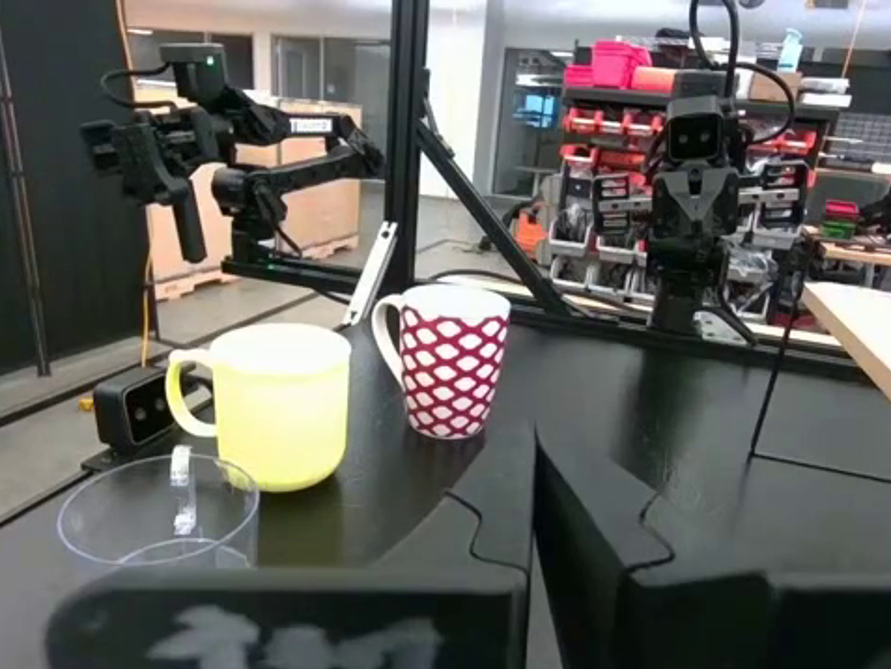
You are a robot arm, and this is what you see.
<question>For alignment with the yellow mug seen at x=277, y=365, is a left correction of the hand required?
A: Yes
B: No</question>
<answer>A: Yes</answer>
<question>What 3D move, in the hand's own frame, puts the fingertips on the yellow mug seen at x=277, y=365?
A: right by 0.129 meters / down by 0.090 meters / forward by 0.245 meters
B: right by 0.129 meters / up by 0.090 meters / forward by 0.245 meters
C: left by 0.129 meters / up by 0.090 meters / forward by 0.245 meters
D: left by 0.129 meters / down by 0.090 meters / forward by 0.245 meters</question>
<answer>D: left by 0.129 meters / down by 0.090 meters / forward by 0.245 meters</answer>
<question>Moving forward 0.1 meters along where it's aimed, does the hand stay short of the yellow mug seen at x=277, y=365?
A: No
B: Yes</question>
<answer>B: Yes</answer>
